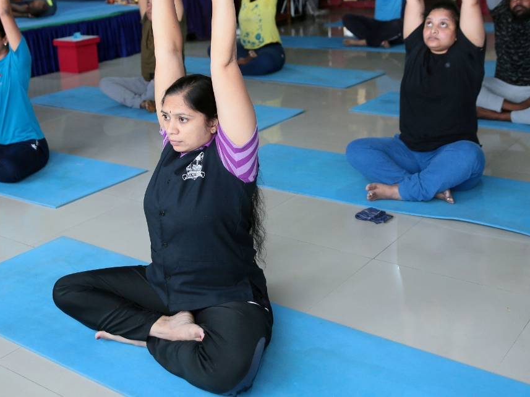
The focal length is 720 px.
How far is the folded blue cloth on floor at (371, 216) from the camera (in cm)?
293.0
